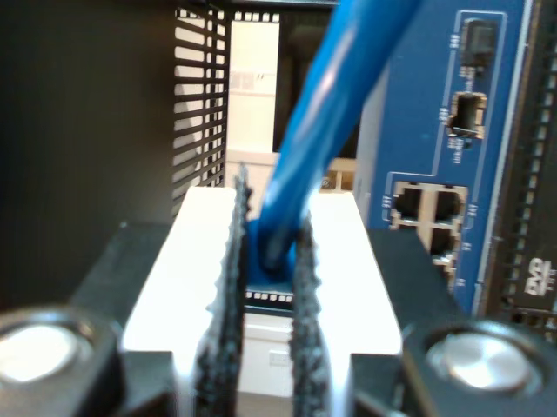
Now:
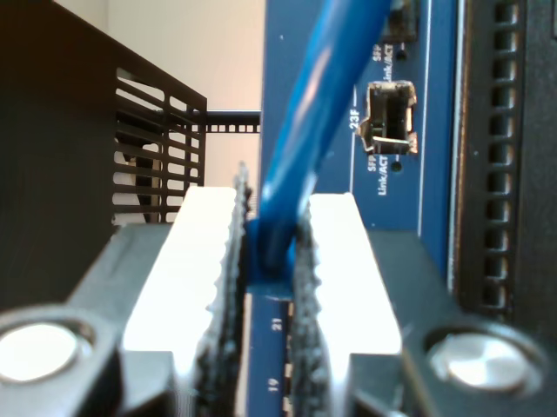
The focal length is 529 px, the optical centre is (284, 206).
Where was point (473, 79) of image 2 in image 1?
[524, 102]
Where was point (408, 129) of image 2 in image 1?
[477, 123]
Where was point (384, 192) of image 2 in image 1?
[458, 161]
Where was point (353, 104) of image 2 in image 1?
[443, 104]
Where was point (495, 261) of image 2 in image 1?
[523, 209]
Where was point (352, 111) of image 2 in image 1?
[443, 109]
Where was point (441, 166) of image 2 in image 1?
[495, 147]
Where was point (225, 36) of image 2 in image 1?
out of view
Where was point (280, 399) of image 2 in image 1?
hidden
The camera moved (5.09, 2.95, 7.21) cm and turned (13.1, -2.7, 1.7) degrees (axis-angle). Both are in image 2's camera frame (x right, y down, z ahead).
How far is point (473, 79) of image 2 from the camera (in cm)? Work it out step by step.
Match in image 1: (524, 102)
Lens distortion: small
With the camera's turn undone = (524, 102) rotated by (-13.1, 2.7, -1.7) degrees = (548, 216)
Shift in y = 216 - 79 = 137 px
Pixels from centre = 216 - 206 = 10 px
Depth = (focal length · move down - pixels from centre · move ahead) / shift = (529 · 2.95 - 10 · 7.21) / 137 = (1560.55 - 72.1) / 137 = 1488.45 / 137 = 10.9 cm
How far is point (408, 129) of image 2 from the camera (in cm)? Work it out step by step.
Match in image 1: (477, 123)
Lens distortion: small
With the camera's turn undone = (477, 123) rotated by (-13.1, 2.7, -1.7) degrees = (503, 238)
Shift in y = 238 - 129 = 109 px
Pixels from centre = 238 - 206 = 32 px
Depth = (focal length · move down - pixels from centre · move ahead) / shift = (529 · 2.95 - 32 · 7.21) / 109 = (1560.55 - 230.72) / 109 = 1329.83 / 109 = 12.2 cm
